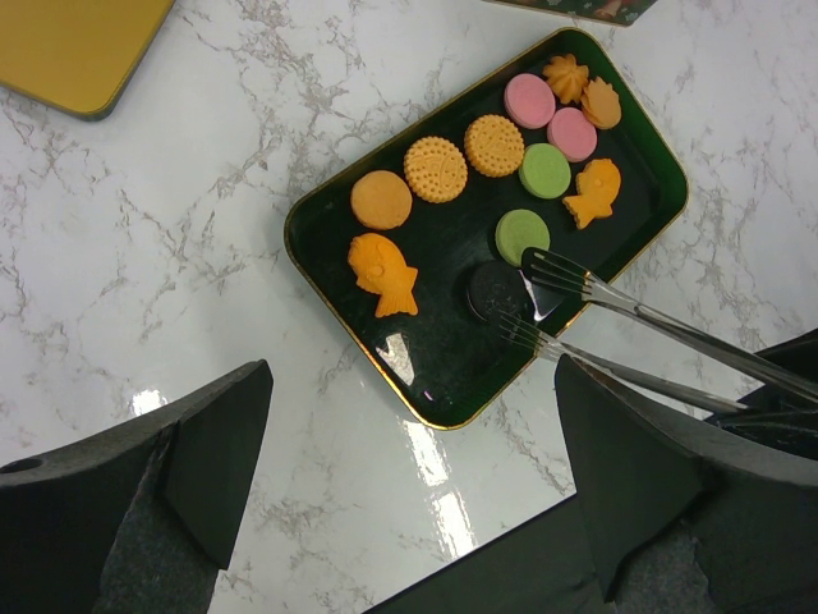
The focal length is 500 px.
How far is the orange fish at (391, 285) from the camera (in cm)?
32.8
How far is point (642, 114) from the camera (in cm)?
41.6
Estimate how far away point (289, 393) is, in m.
0.320
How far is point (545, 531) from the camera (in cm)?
36.5
